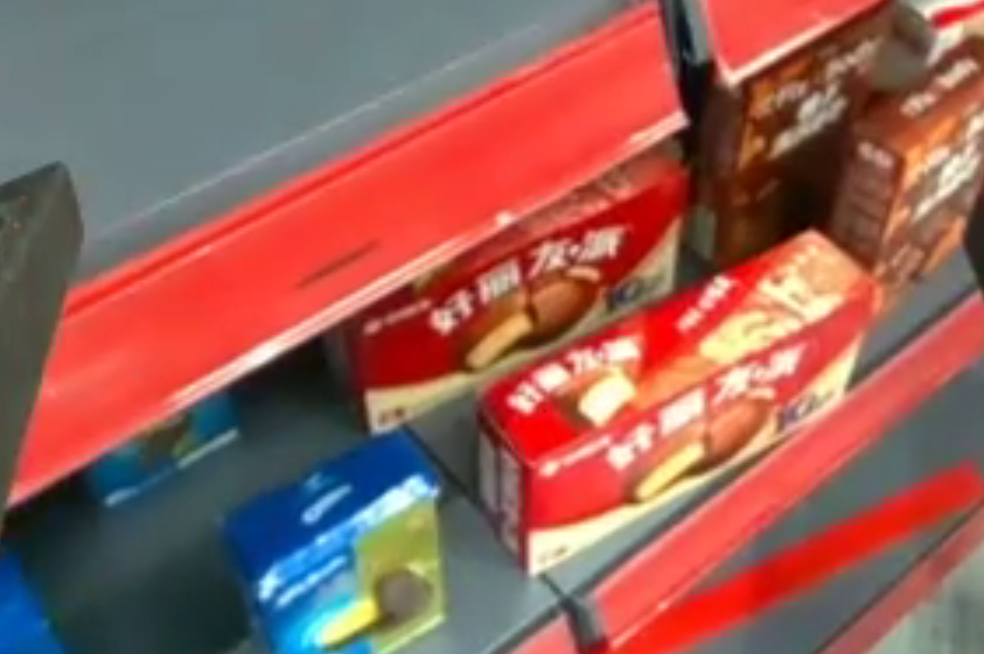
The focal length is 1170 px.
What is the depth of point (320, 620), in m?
0.545
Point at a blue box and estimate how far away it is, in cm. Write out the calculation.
Position in the image: (334, 571)
Endpoints: (253, 618), (438, 513)
Span in the image = √((438 - 253)² + (618 - 513)²) = 213 px
Actual span ≈ 9.8 cm
Depth = focal length × actual span / span in the image = 1170 × 9.8 / 213 = 53.8 cm
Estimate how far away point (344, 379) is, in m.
0.691
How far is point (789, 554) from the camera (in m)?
0.967
